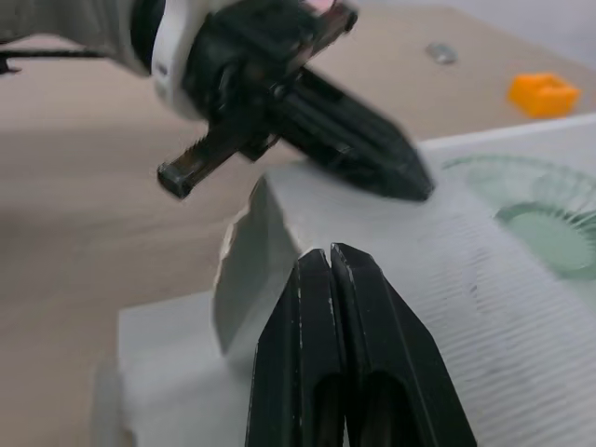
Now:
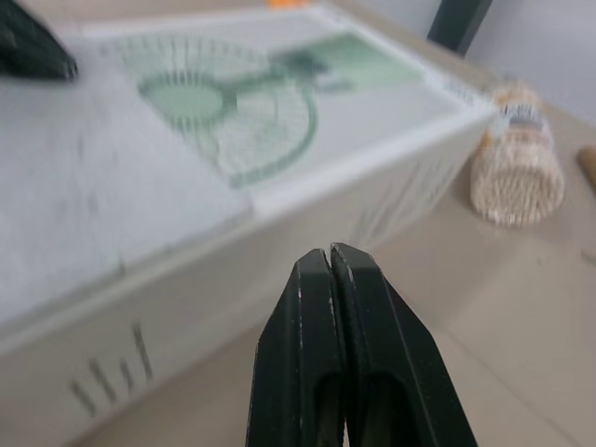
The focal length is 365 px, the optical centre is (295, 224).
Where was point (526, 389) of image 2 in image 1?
out of view
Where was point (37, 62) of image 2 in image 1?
[401, 176]
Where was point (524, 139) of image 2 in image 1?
out of view
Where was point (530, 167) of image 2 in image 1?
out of view
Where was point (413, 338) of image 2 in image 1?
on the gripper
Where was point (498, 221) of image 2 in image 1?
out of view
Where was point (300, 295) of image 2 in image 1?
on the gripper
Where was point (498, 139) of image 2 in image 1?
out of view
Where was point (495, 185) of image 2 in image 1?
out of view
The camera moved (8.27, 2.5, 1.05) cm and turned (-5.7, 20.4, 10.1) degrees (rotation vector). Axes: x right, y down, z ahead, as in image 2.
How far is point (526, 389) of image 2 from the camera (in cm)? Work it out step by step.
Same point in image 1: out of view, so can't triangulate
Estimated depth ≈ 18.3 cm
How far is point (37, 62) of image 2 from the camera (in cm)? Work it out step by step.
Same point in image 1: (401, 176)
Lens distortion: small
Without the rotation = (401, 176) rotated by (5.7, -20.4, -10.1) degrees = (256, 134)
Disparity in x = 256 − 37 = 219 px
Pixels from centre = 256 − 295 = -39 px
Depth = (focal length × move right − pixels from centre × move ahead) ÷ disparity = (365 × 8.27 − (-39) × 1.05) ÷ 219 = (3018.55 − (-40.95)) ÷ 219 = 3059.5 ÷ 219 = 14.0 cm
